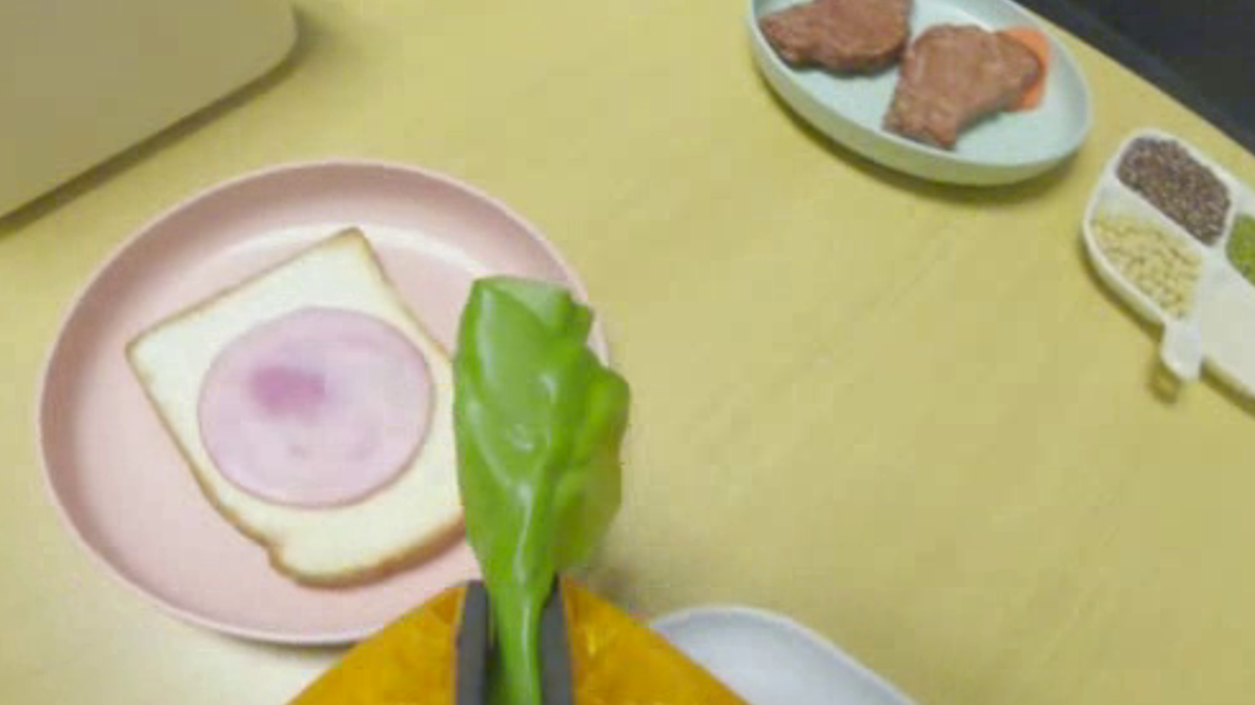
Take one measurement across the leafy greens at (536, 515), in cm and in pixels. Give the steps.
Actual span ≈ 2.8 cm
Edges: (463, 515), (612, 515)
Span in the image = 612 − 463 = 149 px
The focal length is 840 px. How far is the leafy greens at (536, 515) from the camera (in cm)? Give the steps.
Depth = focal length × actual span ÷ span in the image = 840 × 2.8 ÷ 149 = 15.8 cm
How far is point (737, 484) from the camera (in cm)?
29.9
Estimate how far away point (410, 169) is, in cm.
33.3
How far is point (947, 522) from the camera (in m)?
0.284
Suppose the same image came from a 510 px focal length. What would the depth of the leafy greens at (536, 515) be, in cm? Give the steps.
Depth = focal length × actual span ÷ span in the image = 510 × 2.8 ÷ 149 = 9.6 cm
